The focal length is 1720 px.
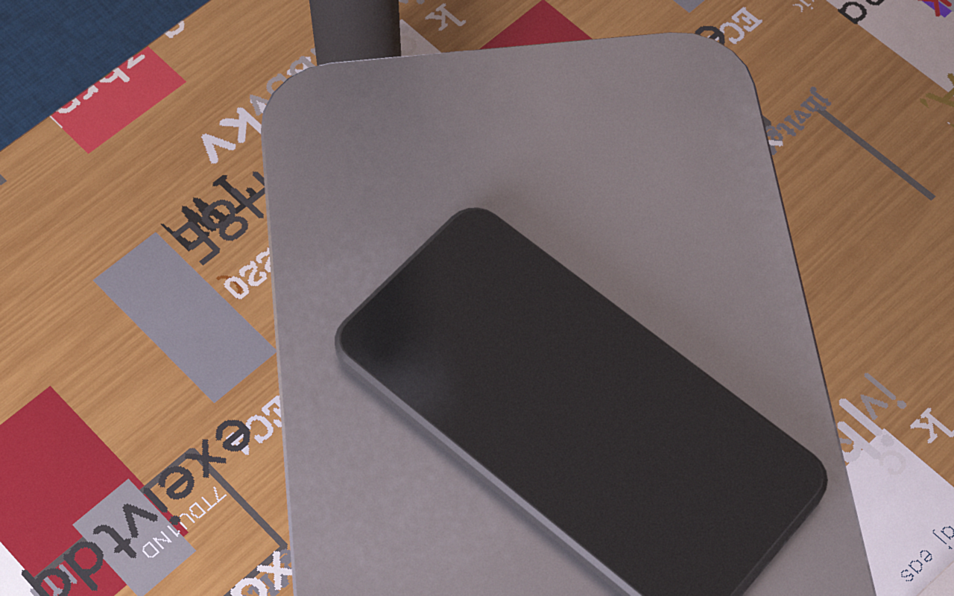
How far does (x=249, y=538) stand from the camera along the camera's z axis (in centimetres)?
76.8

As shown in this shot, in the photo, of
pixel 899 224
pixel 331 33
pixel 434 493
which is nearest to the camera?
pixel 434 493

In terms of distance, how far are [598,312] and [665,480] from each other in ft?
0.191

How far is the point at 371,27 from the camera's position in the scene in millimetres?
754

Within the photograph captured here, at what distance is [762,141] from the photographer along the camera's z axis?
57.0 cm

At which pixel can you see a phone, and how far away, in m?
[580,414], 0.513 m

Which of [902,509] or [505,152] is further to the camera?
[902,509]

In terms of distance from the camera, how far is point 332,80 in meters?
0.580

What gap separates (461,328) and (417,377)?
21 mm

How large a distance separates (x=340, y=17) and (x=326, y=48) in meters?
0.030

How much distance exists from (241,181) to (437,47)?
127 millimetres

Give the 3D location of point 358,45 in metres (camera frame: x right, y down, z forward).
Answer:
(-0.053, -0.112, 0.762)

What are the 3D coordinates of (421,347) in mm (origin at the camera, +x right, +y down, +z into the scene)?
(-17, 15, 524)

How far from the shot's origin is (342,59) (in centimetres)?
77.3

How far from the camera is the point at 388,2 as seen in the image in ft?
2.457

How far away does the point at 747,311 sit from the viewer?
0.540 meters

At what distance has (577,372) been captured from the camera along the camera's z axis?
52.0cm
